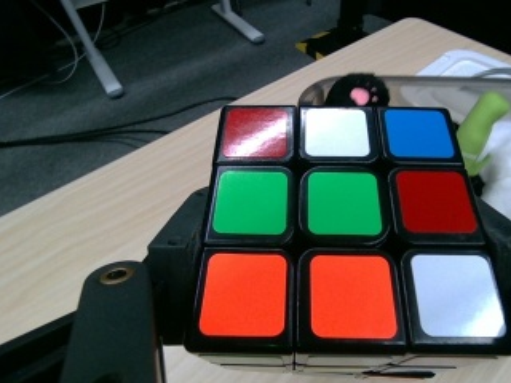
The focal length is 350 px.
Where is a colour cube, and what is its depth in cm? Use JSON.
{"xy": [348, 289], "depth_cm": 6.7}
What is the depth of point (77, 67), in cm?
170.6
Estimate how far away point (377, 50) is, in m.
0.536
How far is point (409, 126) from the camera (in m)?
0.089
